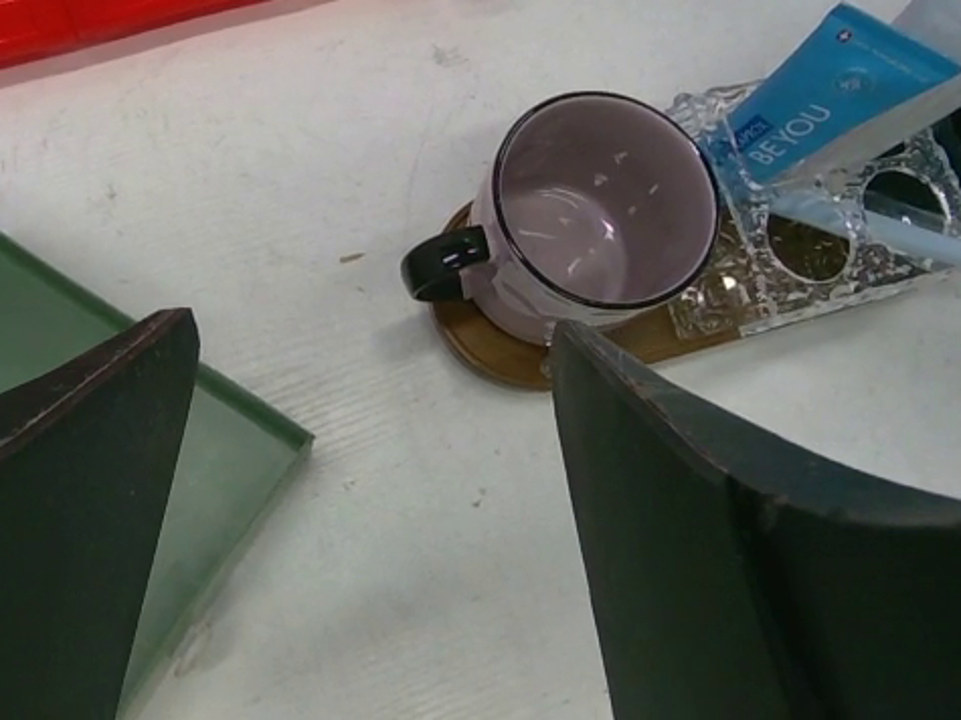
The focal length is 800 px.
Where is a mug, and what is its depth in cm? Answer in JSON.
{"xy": [595, 205], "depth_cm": 37.9}
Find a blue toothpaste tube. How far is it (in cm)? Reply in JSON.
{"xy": [856, 67], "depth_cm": 26.7}
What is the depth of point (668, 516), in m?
0.08
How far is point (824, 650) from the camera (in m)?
0.06
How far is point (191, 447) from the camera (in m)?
0.36
